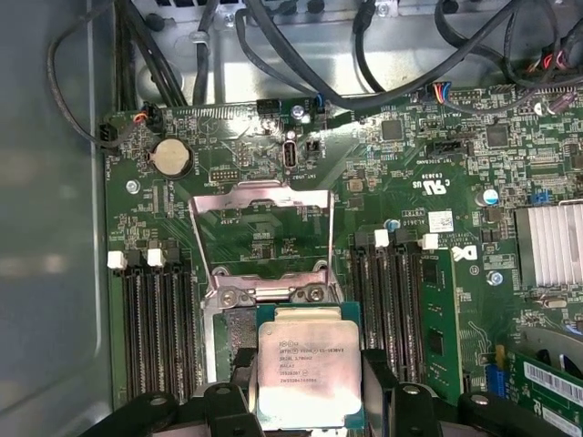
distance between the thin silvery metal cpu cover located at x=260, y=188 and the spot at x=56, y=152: 9.8 cm
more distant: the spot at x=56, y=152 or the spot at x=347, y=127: the spot at x=347, y=127
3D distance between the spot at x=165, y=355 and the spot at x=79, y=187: 9.8 cm
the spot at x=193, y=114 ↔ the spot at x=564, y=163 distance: 20.9 cm
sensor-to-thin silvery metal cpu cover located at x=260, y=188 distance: 19.8 cm
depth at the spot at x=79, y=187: 18.3 cm
